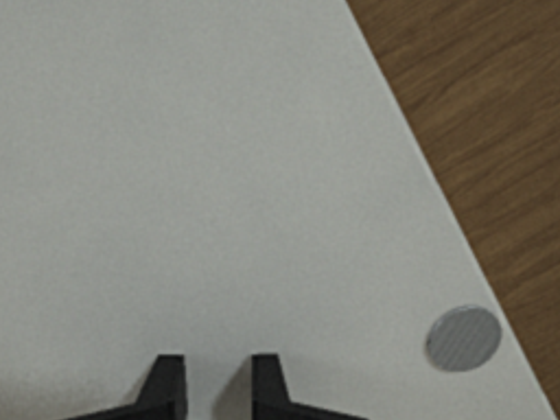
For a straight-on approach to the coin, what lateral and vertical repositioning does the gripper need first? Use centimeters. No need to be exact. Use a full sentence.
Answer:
For a straight-on approach to the coin, shift the end effector 7 cm to the right and 1 cm up.
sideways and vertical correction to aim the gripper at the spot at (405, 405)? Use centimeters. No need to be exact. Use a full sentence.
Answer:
For the TCP to aim directly at the spot at (405, 405), the required in-plane correction is 6 cm to the right and 1 cm down.
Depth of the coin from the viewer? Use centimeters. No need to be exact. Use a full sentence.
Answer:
The scene depth at the coin is 14 cm.
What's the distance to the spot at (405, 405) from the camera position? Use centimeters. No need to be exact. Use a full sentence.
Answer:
In camera coordinates, the spot at (405, 405) has a depth of 15 cm.
